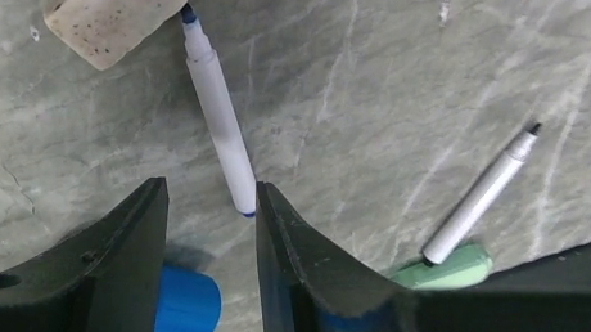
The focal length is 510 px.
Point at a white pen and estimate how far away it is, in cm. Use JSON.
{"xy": [491, 184], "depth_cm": 22.5}
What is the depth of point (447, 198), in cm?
23.3
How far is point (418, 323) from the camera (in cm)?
3.2
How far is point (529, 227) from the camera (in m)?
0.274
